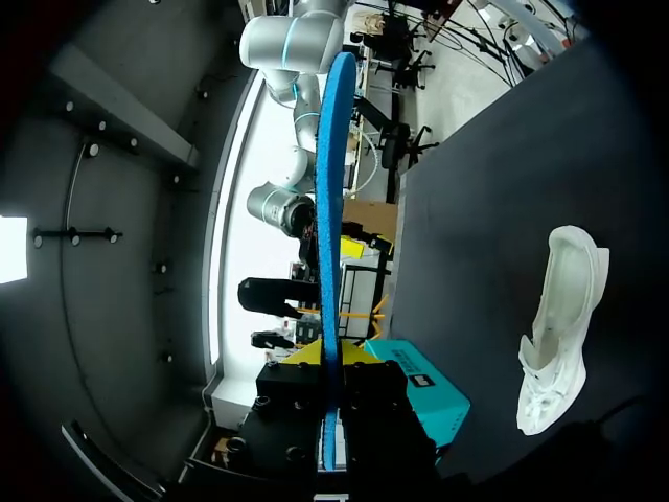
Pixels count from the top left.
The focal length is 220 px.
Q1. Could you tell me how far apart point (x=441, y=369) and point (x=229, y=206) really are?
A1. 3.36 m

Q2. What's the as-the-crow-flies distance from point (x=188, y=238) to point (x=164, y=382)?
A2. 2.38 m

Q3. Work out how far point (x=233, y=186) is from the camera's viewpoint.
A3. 3.05 m

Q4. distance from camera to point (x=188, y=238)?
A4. 2.72 m

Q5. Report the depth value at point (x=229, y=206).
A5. 3.06 m

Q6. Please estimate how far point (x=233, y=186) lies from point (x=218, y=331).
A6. 2.32 m

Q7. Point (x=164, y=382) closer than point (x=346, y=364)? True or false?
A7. False

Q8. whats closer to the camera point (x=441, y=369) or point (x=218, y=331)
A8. Point (x=441, y=369)

